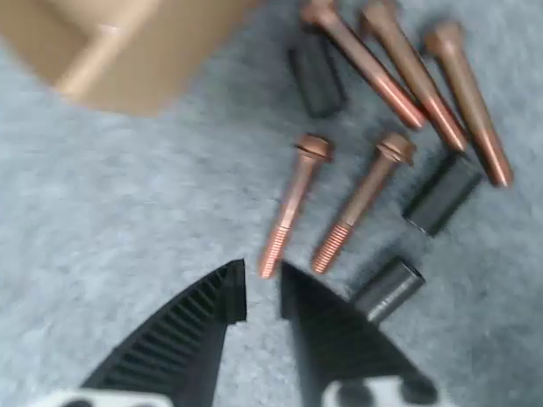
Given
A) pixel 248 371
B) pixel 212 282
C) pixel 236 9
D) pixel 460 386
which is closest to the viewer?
pixel 212 282

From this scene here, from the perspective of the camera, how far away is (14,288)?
0.238m

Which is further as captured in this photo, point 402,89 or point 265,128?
point 265,128

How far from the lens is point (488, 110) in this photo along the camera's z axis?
17.1 cm

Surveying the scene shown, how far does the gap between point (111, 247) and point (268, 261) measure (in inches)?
3.61

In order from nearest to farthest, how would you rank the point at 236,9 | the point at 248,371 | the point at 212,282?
the point at 212,282, the point at 236,9, the point at 248,371

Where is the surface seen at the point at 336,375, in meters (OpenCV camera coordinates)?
(0.013, 0.036, 0.082)

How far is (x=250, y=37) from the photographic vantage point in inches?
7.61

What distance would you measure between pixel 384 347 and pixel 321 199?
0.360ft

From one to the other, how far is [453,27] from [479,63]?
0.078 feet

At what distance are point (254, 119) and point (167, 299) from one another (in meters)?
0.109

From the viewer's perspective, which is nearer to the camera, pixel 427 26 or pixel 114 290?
pixel 427 26

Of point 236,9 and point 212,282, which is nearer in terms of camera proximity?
point 212,282

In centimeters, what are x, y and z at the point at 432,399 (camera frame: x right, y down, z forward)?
(3.0, 3.7, 7.6)

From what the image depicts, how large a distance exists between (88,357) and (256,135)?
0.164 meters

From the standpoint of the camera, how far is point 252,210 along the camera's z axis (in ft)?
0.664

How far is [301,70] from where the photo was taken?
0.577ft

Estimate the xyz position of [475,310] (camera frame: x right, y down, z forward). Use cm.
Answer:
(9.6, 5.0, 18.7)

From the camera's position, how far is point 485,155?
0.171 m

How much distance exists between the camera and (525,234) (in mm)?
179

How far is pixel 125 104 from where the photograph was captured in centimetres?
16.7

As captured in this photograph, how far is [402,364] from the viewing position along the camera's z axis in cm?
8.5
